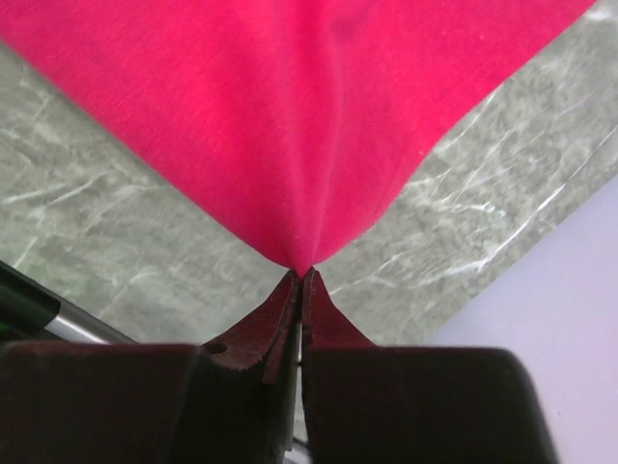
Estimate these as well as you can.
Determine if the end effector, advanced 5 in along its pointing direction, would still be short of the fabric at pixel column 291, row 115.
No.
